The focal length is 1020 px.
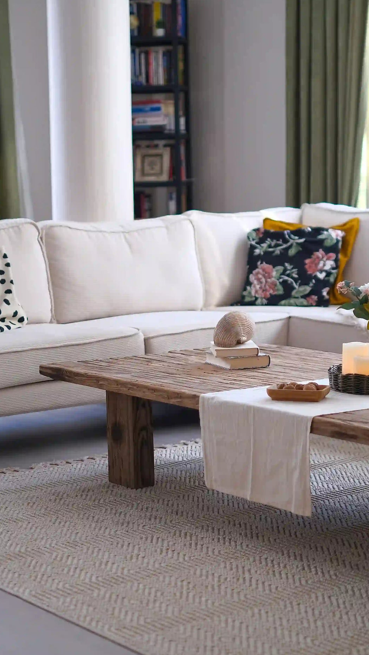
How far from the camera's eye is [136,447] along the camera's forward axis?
3.24m

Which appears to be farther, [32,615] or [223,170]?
[223,170]

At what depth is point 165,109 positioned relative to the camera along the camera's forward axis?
657cm

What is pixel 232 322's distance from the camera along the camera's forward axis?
131 inches

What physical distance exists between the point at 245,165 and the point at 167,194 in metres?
0.57

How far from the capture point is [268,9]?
6.39m

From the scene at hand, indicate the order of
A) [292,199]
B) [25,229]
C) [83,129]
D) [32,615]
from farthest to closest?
[292,199] > [83,129] > [25,229] > [32,615]

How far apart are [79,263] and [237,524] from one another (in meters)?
1.81

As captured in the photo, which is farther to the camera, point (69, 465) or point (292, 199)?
point (292, 199)

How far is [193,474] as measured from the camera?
3.45 m

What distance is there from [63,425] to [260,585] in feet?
6.54

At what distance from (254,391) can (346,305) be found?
353 mm

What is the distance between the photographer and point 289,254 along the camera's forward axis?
4.69 meters

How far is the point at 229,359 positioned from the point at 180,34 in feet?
12.4

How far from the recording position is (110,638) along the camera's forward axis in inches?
83.2

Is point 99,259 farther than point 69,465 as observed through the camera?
Yes

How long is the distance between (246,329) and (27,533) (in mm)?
1003

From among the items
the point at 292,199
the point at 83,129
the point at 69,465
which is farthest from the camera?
the point at 292,199

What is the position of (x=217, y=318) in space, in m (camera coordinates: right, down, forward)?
(0.14, -0.04, 4.33)

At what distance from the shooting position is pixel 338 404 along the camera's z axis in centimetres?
269

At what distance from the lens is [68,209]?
538 centimetres

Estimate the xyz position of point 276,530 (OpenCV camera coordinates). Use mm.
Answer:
(257, 566, 2845)

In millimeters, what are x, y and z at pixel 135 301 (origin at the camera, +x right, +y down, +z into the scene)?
(-216, -113, 4502)
